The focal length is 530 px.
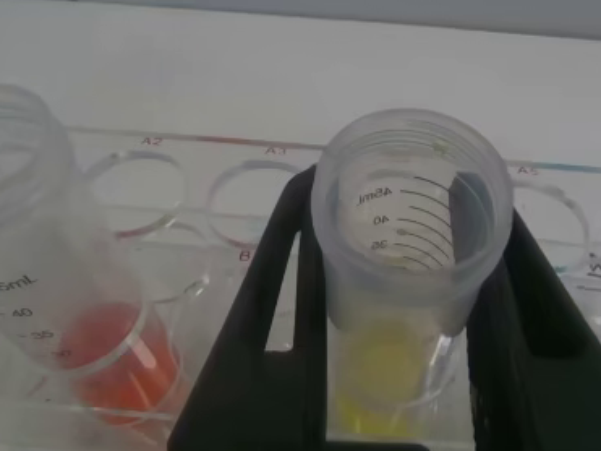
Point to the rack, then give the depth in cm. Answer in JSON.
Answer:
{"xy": [595, 214], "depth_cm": 22.6}

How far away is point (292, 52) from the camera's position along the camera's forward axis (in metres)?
0.307

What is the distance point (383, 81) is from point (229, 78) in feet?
0.282

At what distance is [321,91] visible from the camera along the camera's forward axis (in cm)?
28.6

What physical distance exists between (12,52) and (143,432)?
249 millimetres

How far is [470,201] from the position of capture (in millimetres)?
108

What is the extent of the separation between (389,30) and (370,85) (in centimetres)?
5.3

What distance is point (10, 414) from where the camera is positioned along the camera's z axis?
0.627 ft

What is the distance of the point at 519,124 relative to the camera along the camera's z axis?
263mm

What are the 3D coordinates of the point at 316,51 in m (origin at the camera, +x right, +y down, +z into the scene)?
(0.010, -0.102, 0.307)

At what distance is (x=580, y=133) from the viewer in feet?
0.843

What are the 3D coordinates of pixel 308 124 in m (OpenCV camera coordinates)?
(0.005, -0.052, 0.271)

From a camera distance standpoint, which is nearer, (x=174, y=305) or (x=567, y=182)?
(x=174, y=305)

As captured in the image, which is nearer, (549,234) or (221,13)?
(549,234)

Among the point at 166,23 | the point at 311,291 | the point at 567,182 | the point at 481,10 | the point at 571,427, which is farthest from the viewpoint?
the point at 166,23

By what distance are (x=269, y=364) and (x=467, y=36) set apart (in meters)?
0.288

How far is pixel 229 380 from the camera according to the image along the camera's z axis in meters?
0.076

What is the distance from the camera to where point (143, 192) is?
0.253m
